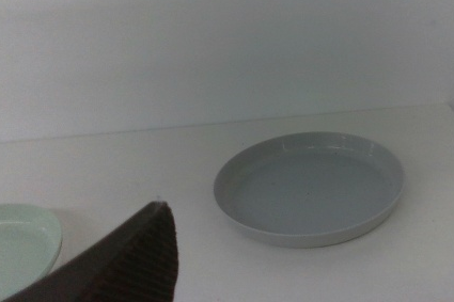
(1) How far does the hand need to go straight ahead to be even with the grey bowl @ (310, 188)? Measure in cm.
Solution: 32.9cm
